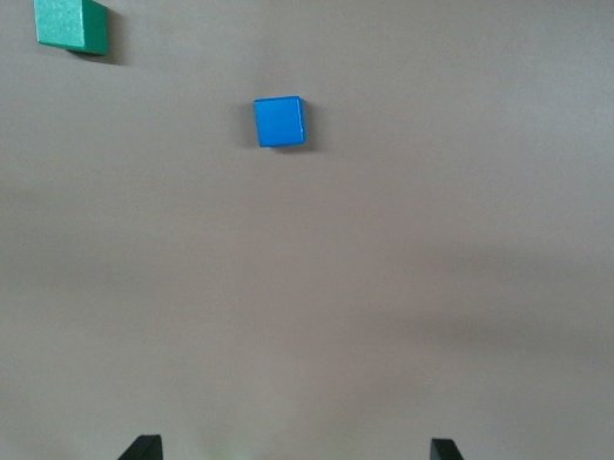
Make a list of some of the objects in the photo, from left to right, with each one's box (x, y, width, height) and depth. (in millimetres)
green block: [34, 0, 74, 55], 457 mm
blue cube: [254, 96, 51, 51], 485 mm

